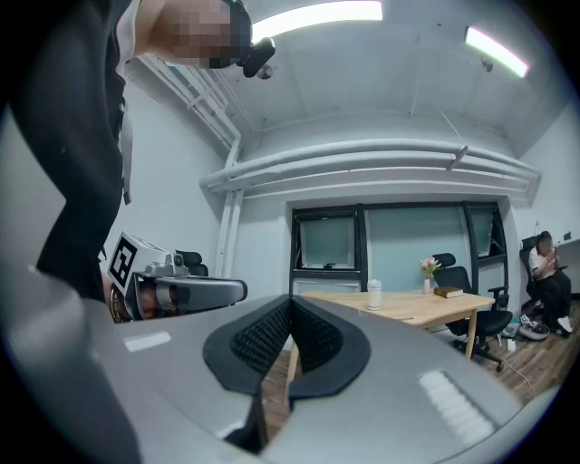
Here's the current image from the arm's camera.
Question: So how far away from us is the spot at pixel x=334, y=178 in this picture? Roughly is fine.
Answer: 156 cm.

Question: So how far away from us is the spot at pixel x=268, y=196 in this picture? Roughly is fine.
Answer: 189 cm.

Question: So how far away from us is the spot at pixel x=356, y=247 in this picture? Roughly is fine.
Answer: 166 cm.

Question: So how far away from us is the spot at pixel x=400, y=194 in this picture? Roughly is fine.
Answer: 135 cm.

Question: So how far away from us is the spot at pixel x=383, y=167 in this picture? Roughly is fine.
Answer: 123 cm.

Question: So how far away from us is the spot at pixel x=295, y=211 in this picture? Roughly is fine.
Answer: 200 cm.

